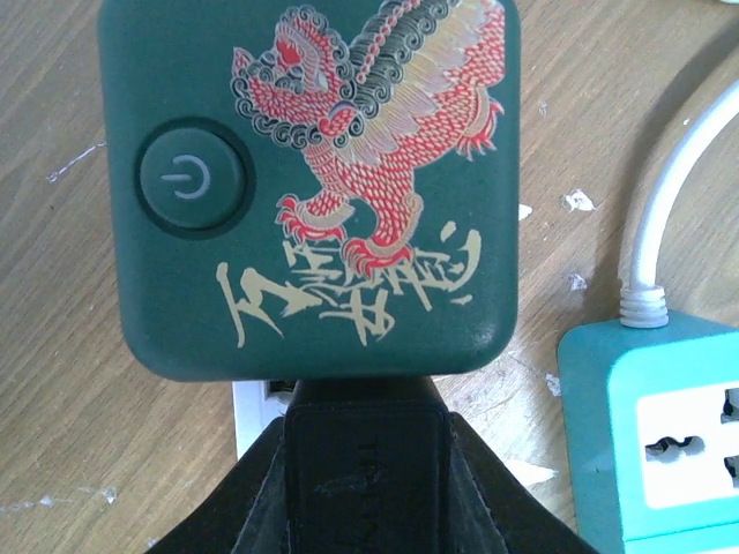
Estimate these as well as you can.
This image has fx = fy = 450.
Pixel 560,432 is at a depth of 15.7 cm.
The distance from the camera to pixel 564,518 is 16.0 cm.
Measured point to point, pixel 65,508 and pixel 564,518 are 17.5 cm apart.
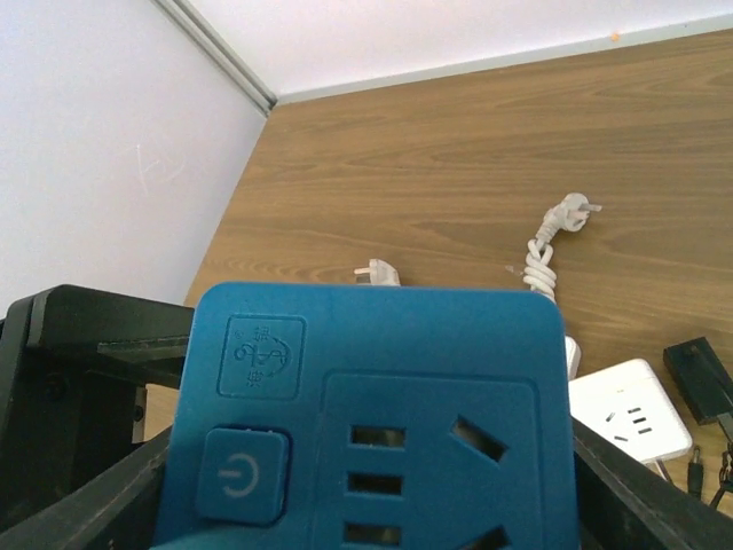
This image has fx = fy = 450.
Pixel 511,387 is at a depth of 6.8 cm.
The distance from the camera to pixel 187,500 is 6.6 cm.
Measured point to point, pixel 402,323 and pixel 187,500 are 4.2 cm apart.
